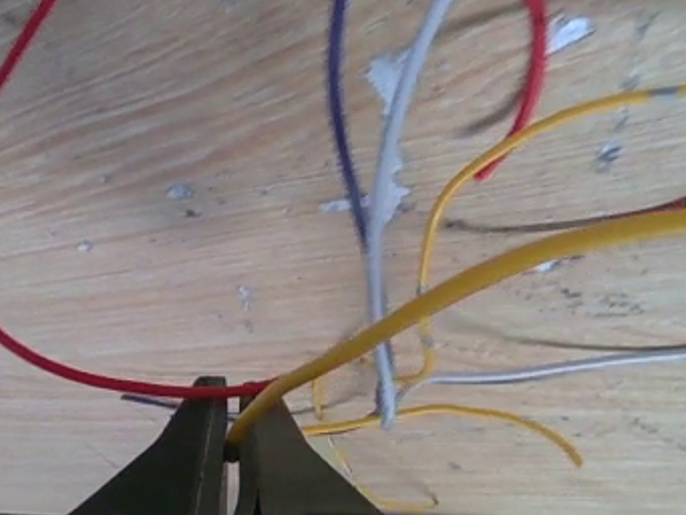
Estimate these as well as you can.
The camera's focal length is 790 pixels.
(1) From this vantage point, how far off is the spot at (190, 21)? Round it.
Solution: Around 12 cm.
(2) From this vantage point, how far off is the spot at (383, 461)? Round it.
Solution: Around 25 cm.
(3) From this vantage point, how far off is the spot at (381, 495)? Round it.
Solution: Around 27 cm.
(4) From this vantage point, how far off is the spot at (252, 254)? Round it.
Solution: Around 16 cm.
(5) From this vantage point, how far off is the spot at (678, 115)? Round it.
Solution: Around 12 cm.
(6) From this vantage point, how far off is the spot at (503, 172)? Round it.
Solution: Around 13 cm.
